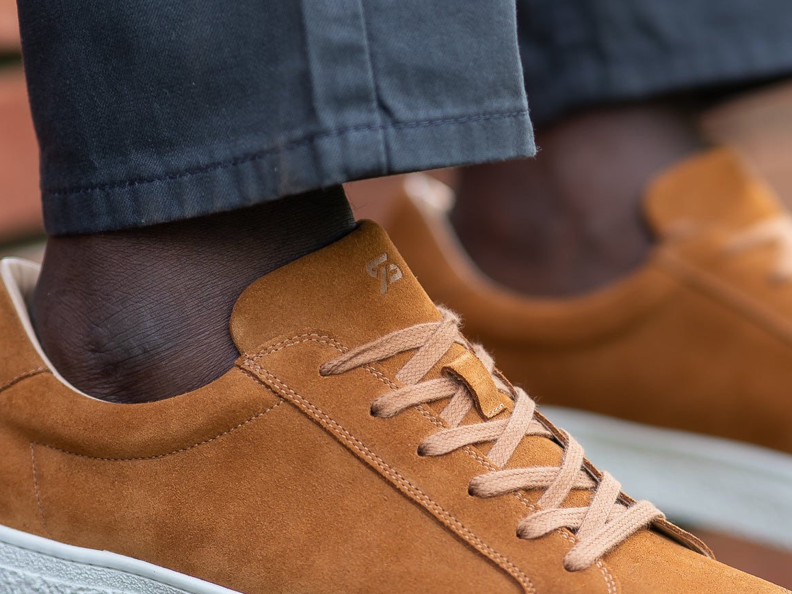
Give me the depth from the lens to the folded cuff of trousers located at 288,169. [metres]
Around 0.580 m.

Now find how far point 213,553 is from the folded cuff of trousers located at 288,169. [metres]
Around 0.111 m.

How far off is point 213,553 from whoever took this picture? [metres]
Around 0.605 m.

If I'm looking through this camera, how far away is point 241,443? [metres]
Around 0.610 m.

